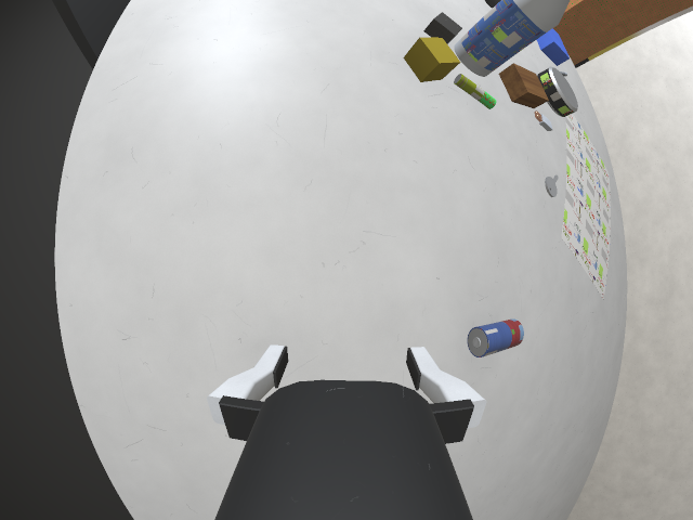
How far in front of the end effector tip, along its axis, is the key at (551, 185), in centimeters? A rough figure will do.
Roughly 14 cm.
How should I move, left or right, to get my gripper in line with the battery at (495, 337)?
Right.
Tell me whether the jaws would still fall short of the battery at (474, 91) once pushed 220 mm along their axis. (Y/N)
N.
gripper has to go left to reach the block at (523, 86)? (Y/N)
N.
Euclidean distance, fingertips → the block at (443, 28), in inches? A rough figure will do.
Roughly 13 in.
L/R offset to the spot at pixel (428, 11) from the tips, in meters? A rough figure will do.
Right by 0.10 m.
